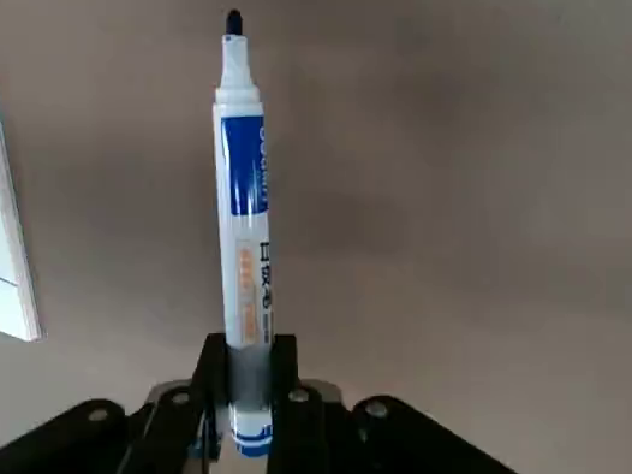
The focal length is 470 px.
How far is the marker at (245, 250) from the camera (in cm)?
13.4
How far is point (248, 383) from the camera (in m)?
0.14
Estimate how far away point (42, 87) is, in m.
0.25
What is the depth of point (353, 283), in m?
0.23
